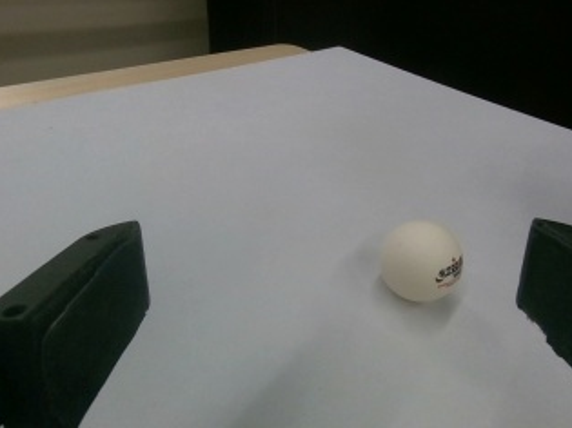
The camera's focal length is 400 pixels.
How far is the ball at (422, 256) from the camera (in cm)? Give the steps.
Real span ≈ 3.8 cm
Edge pixels: (422, 220), (422, 301)
Span in pixels = 301 - 220 = 81 px
Depth = focal length × real span / span in pixels = 400 × 3.8 / 81 = 18.8 cm
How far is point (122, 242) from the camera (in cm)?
7.8
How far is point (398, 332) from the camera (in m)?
0.186
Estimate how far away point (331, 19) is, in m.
1.113
